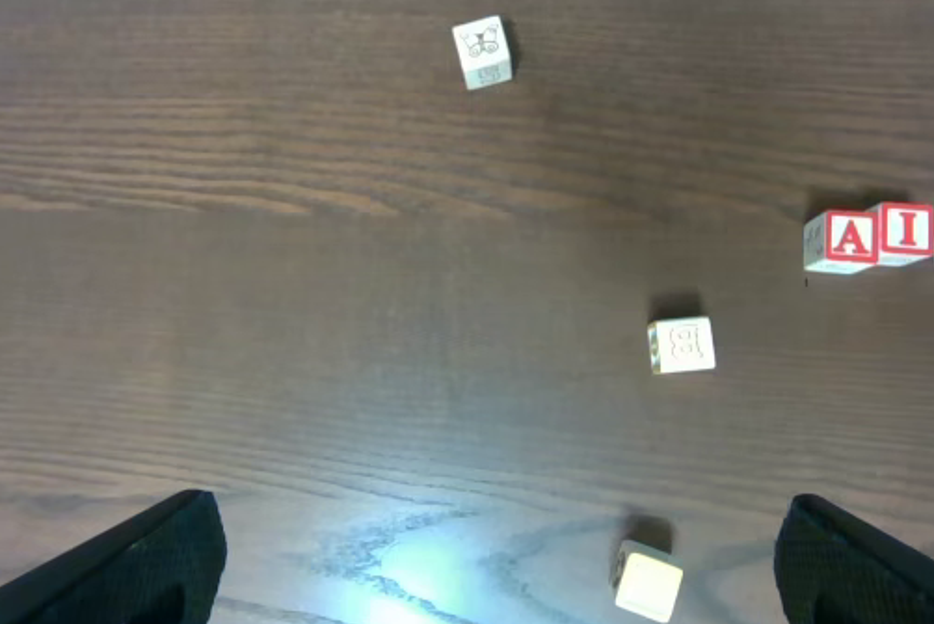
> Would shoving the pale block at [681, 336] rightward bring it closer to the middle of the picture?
no
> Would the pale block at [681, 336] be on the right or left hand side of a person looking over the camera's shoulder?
right
